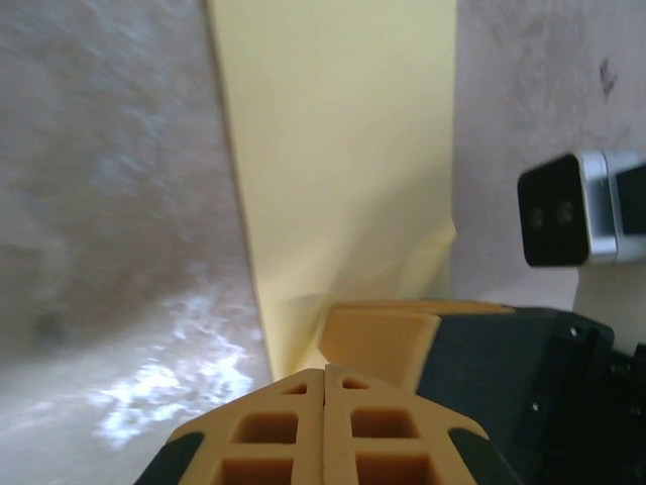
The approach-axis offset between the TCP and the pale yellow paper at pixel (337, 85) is 6cm.
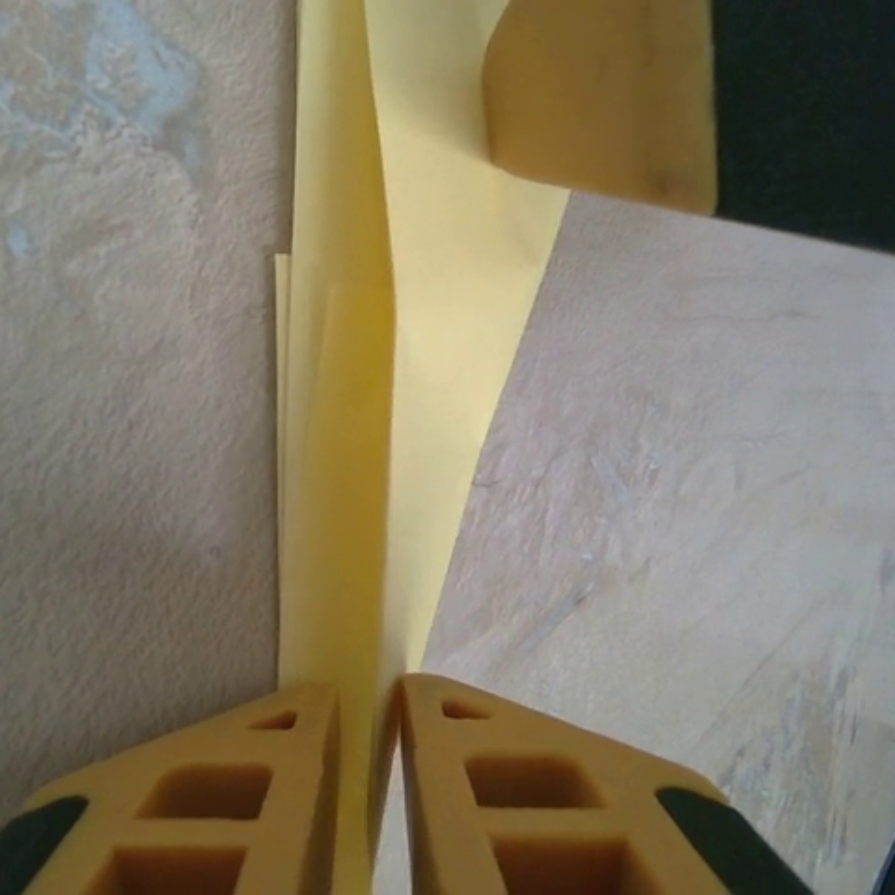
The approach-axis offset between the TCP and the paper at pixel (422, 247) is 3cm.
